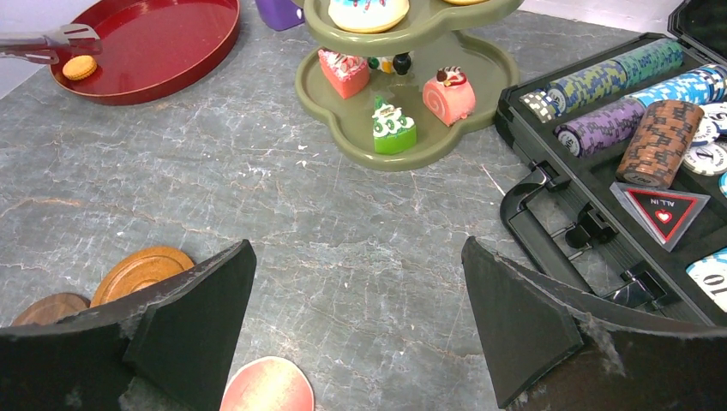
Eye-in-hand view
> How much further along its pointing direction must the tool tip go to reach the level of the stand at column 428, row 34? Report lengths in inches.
Estimated 8.8 inches.
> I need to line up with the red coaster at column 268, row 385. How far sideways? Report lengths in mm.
It's 78 millimetres left.
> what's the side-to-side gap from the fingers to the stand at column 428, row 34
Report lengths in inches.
My estimate is 2.2 inches right.
